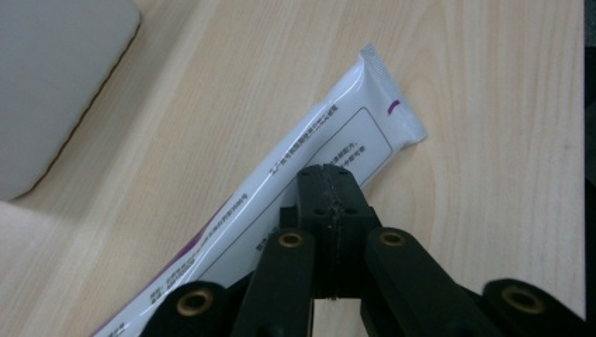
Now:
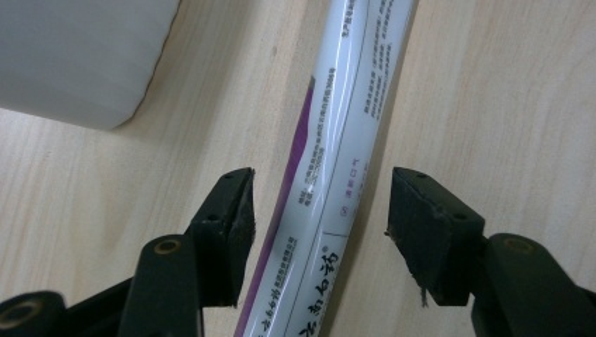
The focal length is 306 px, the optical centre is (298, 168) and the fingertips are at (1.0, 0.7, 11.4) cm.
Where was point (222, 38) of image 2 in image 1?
[119, 126]
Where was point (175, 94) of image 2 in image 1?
[72, 171]
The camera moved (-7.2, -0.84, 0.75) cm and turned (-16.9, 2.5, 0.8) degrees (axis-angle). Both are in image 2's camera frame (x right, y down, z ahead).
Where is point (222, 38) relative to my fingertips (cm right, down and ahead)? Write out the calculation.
Match in image 1: (119, 126)
Lens distortion: small
Without the rotation = (119, 126) rotated by (16.9, -2.5, -0.8) degrees = (82, 27)
Parallax in x = 82 − 222 = -140 px
Pixels from centre = 82 − 298 = -216 px
Depth = (focal length × move right − pixels from centre × move ahead) / parallax = (306 × (-7.2) − (-216) × 0.75) / (-140) = (-2203.2 − (-162)) / (-140) = -2041.2 / (-140) = 14.6 cm
Right of the camera = (x − centre x) × depth / focal length = (222 − 298) × 14.6 / 306 = -3.6 cm
Down from the camera = (y − centre y) × depth / focal length = (38 − 168) × 14.6 / 306 = -6.2 cm
From the fingertips = (right, down, depth) − fingertips = (-3.6, -6.2, 14.6) − (1.0, 0.7, 11.4) = (-4.6, -6.9, 3.2) cm
Is that point where the fingertips would close? no
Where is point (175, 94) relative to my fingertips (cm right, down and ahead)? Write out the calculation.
Match in image 1: (72, 171)
Lens distortion: small
Without the rotation = (72, 171) rotated by (16.9, -2.5, -0.8) degrees = (40, 80)
Parallax in x = 40 − 175 = -135 px
Pixels from centre = 40 − 298 = -258 px
Depth = (focal length × move right − pixels from centre × move ahead) / parallax = (306 × (-7.2) − (-258) × 0.75) / (-135) = (-2203.2 − (-193.5)) / (-135) = -2009.7 / (-135) = 14.9 cm
Right of the camera = (x − centre x) × depth / focal length = (175 − 298) × 14.9 / 306 = -6.0 cm
Down from the camera = (y − centre y) × depth / focal length = (94 − 168) × 14.9 / 306 = -3.6 cm
From the fingertips = (right, down, depth) − fingertips = (-6.0, -3.6, 14.9) − (1.0, 0.7, 11.4) = (-7.0, -4.3, 3.5) cm
Is that point where the fingertips would close? no
